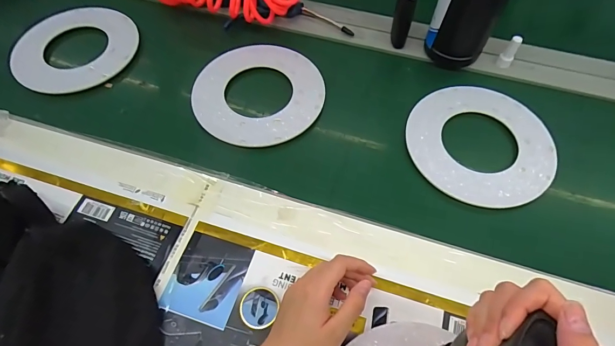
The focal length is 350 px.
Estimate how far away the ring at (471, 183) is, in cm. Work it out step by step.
Edge pixels: (407, 147), (556, 148)
Real span ≈ 20.5 cm
Span in the image = √((556 − 407)² + (148 − 147)²) = 149 px
Distance = focal length × real span ÷ span in the image = 350 × 20.5 ÷ 149 = 48.2 cm
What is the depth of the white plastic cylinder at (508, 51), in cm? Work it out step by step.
Edge pixels: (517, 35), (501, 68)
Real span ≈ 5.6 cm
Span in the image = √((517 − 501)² + (68 − 35)²) = 37 px
Distance = focal length × real span ÷ span in the image = 350 × 5.6 ÷ 37 = 53.0 cm
